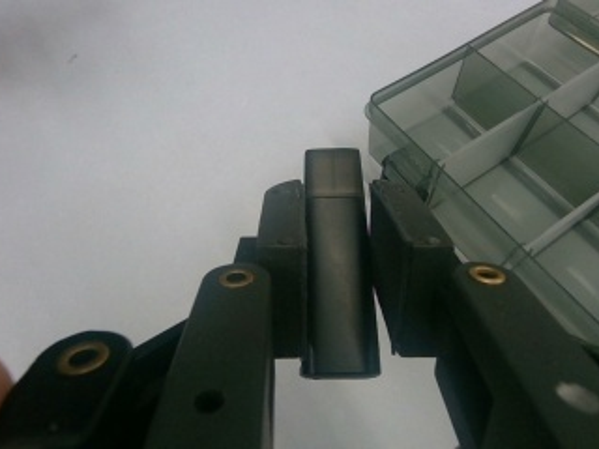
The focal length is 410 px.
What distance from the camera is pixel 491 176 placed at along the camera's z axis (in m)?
0.21

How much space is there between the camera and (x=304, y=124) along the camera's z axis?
240 millimetres

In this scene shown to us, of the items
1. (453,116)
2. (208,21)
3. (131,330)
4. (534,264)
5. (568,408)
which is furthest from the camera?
(208,21)

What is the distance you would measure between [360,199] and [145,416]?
0.08 metres

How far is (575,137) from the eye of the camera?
0.581ft

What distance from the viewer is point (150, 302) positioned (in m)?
0.20

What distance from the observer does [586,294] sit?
181 mm

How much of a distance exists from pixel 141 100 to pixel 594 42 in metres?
0.26

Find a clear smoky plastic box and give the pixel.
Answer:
(556, 158)

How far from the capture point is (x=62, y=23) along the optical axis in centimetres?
30.4

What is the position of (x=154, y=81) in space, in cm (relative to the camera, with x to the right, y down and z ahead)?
(-9.5, -9.4, 26.7)

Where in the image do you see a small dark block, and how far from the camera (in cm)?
[337, 262], 10.1 cm

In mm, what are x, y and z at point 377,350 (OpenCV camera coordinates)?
(18, 29, 94)

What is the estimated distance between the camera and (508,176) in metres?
0.21

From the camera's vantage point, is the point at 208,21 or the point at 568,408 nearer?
the point at 568,408

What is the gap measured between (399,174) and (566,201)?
0.09 m

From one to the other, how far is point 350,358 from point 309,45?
234 millimetres

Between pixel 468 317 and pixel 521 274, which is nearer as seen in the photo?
pixel 468 317

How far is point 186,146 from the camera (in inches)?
9.43
